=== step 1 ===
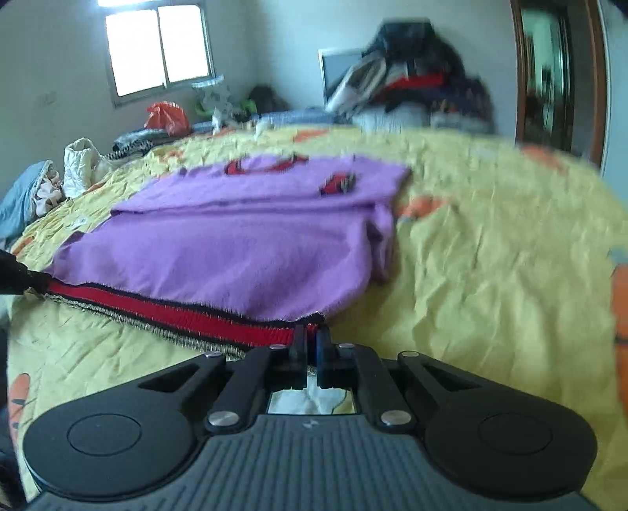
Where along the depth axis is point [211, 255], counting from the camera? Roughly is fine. Roughly 27 centimetres from the viewpoint.
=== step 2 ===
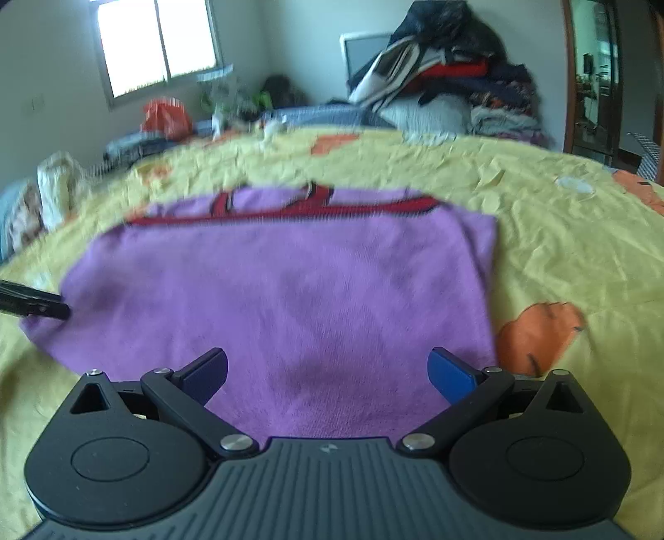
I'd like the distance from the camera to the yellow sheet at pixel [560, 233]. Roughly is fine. 23 centimetres, roughly.
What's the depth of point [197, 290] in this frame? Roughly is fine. Looks like 24 centimetres.
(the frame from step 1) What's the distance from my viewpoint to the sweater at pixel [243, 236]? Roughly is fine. 29 centimetres from the camera.
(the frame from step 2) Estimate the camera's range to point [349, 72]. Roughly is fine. Depth: 220 centimetres.
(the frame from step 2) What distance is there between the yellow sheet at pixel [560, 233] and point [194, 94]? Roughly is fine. 273 centimetres
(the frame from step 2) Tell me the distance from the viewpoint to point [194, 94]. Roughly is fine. Close to 208 centimetres.
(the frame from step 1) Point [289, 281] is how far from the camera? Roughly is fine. Close to 22 centimetres.
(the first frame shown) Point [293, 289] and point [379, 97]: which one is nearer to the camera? Point [293, 289] is nearer the lens.
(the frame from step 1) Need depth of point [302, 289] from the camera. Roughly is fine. That's 21 centimetres.
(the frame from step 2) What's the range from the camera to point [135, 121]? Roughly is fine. Approximately 179 centimetres.
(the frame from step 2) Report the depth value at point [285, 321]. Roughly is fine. That's 20 centimetres.
